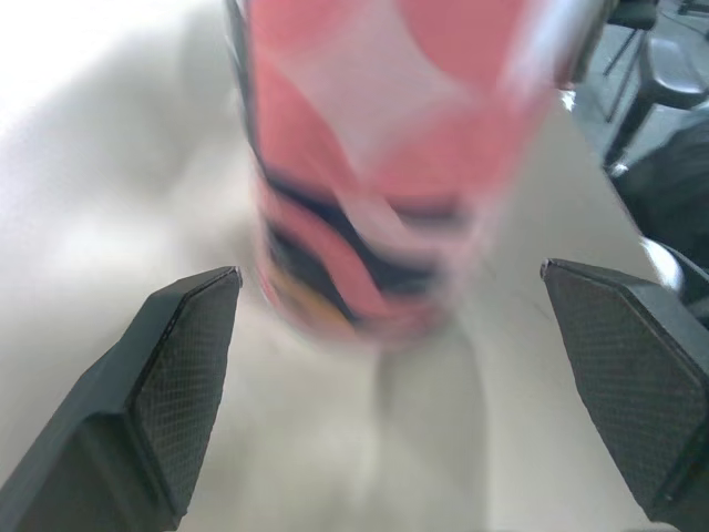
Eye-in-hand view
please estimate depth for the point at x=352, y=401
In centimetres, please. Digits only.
10.7
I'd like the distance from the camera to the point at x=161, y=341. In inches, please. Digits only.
2.5
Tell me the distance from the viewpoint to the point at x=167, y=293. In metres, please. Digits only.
0.076
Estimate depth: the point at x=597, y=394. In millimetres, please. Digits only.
79
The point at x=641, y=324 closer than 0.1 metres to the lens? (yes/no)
yes
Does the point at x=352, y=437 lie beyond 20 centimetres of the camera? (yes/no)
no
